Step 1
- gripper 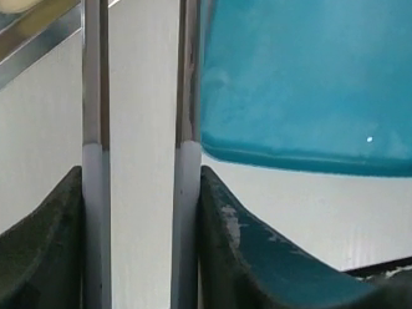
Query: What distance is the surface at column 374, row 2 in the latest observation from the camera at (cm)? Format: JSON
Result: {"result_cm": 30.3}
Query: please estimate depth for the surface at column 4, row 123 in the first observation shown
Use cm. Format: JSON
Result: {"result_cm": 26.5}
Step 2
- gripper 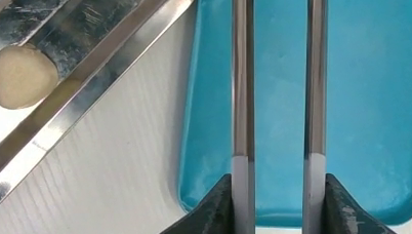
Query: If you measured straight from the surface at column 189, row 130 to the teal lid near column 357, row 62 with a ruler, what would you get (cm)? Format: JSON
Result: {"result_cm": 12.1}
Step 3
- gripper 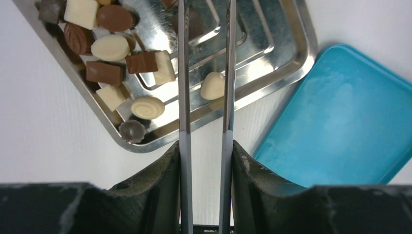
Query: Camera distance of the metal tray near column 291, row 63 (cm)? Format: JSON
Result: {"result_cm": 23.7}
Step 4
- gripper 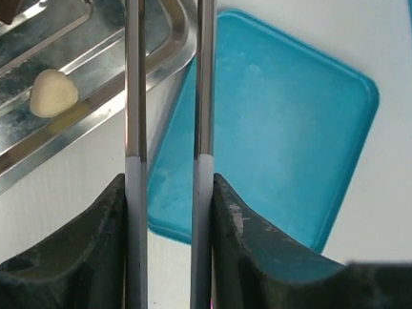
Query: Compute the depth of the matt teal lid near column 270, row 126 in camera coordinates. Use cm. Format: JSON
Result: {"result_cm": 35.3}
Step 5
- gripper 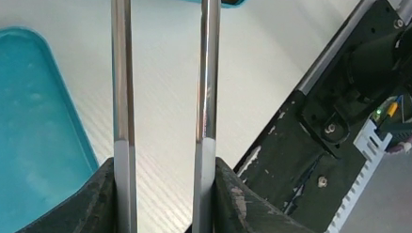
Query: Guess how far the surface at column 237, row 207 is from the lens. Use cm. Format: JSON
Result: {"result_cm": 9.7}
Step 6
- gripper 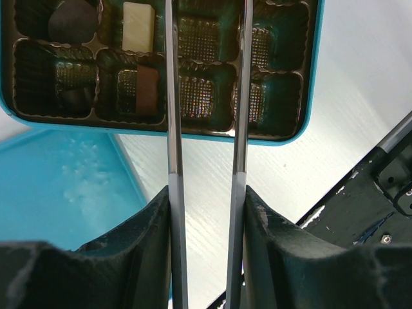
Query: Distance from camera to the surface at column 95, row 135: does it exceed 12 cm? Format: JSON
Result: {"result": true}
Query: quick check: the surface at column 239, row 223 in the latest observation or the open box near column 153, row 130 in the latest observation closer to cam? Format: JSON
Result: {"result": "surface at column 239, row 223 in the latest observation"}
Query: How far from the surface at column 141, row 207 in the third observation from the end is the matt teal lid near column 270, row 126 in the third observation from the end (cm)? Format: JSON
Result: {"result_cm": 24.6}
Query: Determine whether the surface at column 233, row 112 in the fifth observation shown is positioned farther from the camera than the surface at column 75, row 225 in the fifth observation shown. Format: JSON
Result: {"result": true}
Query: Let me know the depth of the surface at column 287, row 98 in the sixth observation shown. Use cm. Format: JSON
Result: {"result_cm": 17.4}
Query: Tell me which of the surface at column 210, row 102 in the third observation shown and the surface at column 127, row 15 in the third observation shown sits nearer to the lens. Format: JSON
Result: {"result": "surface at column 127, row 15 in the third observation shown"}
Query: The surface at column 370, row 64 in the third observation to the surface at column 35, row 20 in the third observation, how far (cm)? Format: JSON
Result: {"result_cm": 36.3}
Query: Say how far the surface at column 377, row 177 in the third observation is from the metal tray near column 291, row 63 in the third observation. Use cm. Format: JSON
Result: {"result_cm": 20.9}
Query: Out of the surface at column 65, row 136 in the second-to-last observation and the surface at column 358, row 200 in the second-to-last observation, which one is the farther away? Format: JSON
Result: {"result": "surface at column 358, row 200 in the second-to-last observation"}
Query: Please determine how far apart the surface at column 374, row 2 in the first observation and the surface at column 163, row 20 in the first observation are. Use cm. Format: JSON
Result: {"result_cm": 12.0}
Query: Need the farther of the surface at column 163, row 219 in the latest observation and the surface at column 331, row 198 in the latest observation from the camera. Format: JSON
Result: {"result": "surface at column 331, row 198 in the latest observation"}
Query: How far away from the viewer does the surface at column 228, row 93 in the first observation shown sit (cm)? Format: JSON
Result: {"result_cm": 29.6}
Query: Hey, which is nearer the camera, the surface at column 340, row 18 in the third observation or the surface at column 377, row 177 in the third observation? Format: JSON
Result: {"result": "surface at column 340, row 18 in the third observation"}
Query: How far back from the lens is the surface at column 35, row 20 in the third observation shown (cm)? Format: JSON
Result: {"result_cm": 20.9}
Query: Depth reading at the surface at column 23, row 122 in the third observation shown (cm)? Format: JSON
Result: {"result_cm": 25.8}
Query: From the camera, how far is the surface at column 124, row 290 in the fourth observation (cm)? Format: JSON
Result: {"result_cm": 10.4}
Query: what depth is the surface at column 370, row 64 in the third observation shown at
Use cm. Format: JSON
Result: {"result_cm": 24.0}
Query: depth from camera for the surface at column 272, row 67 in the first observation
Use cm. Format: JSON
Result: {"result_cm": 29.9}
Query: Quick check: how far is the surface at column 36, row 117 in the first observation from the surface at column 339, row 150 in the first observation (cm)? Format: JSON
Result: {"result_cm": 18.1}
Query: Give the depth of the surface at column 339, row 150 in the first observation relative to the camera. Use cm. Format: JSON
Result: {"result_cm": 33.7}
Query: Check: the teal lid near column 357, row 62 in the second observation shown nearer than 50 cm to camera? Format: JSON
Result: {"result": true}
